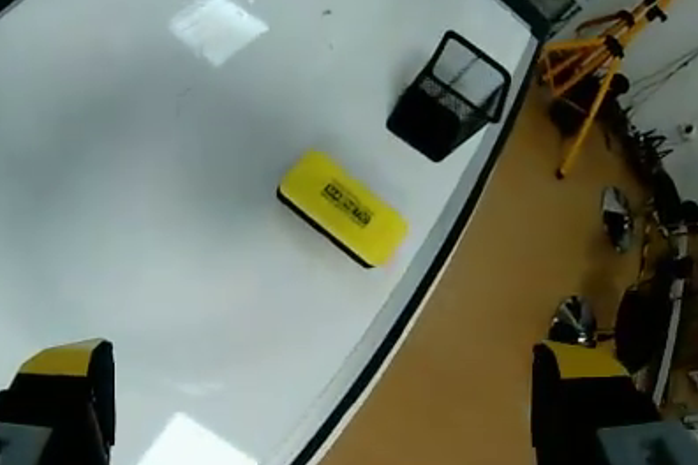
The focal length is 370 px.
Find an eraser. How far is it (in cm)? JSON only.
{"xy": [341, 210], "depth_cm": 30.6}
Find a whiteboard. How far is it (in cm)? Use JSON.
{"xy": [103, 143], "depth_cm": 29.6}
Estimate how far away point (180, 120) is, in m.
0.324
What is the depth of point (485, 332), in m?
1.177
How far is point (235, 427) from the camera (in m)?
0.245
